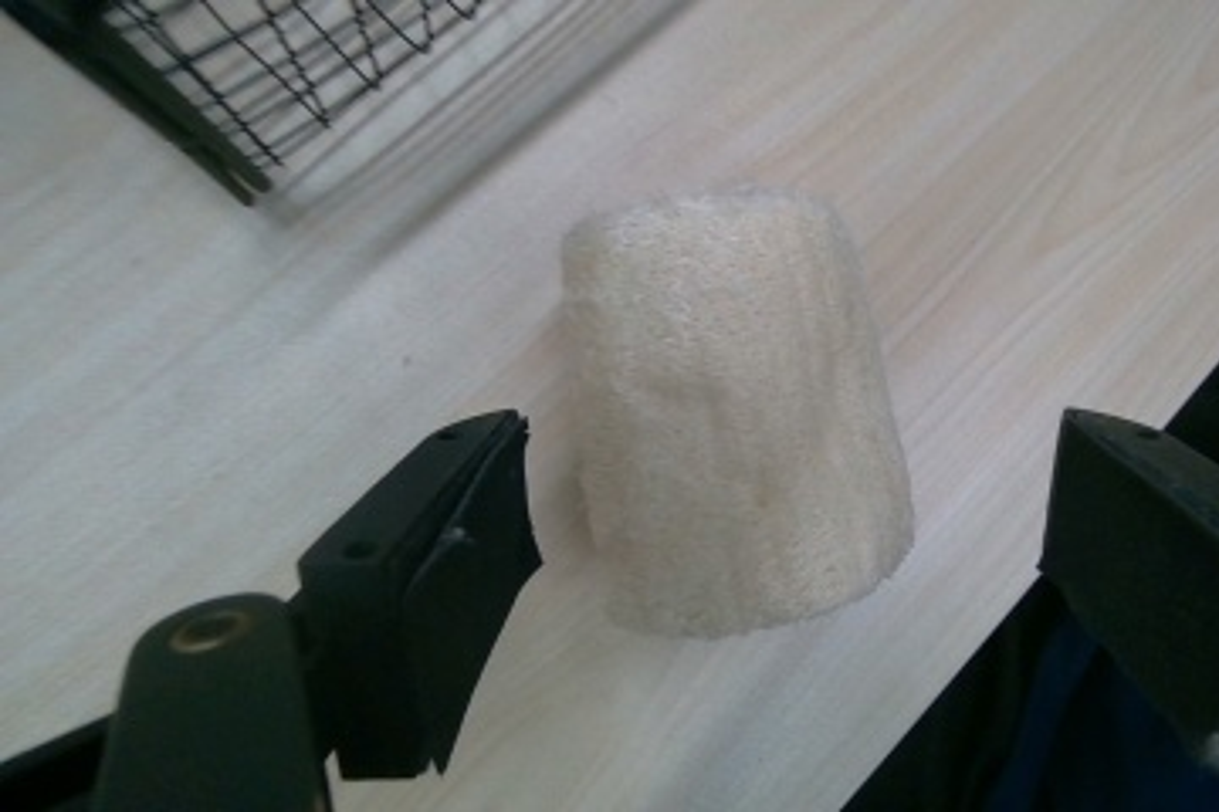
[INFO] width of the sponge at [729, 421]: 62 millimetres
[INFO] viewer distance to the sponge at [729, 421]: 126 millimetres
